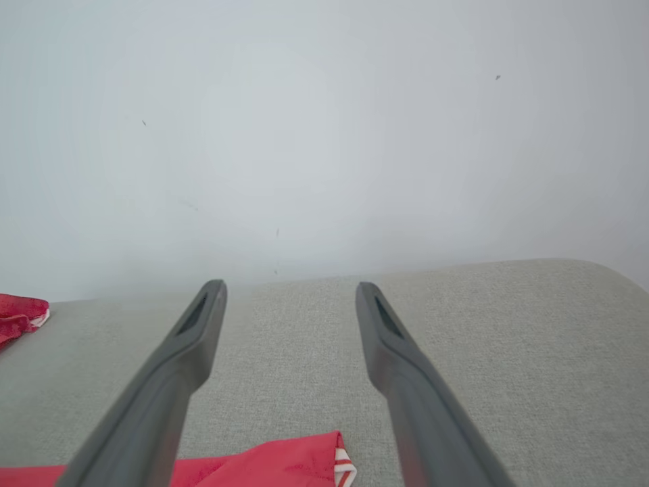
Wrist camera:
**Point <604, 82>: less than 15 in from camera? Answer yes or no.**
no

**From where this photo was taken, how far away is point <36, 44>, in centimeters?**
53.3 cm

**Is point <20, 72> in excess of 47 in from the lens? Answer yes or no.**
no

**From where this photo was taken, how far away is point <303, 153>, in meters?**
0.571 m

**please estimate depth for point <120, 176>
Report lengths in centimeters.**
62.7 cm

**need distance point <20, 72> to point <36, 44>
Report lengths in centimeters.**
6.7 cm

